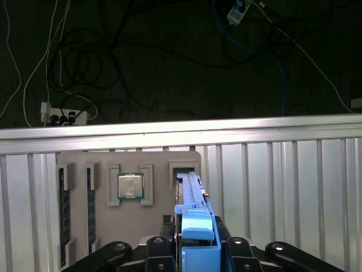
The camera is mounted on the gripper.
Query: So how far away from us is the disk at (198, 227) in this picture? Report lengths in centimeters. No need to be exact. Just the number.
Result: 12
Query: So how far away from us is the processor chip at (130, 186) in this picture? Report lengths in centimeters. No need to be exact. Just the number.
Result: 31
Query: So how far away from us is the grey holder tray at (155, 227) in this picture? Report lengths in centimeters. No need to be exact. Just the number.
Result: 33
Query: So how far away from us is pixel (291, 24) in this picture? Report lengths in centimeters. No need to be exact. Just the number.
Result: 118
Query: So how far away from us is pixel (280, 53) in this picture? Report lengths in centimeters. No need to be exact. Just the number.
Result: 119
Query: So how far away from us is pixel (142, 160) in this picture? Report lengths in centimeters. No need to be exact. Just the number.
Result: 32
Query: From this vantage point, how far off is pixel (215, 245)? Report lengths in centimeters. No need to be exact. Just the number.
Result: 12
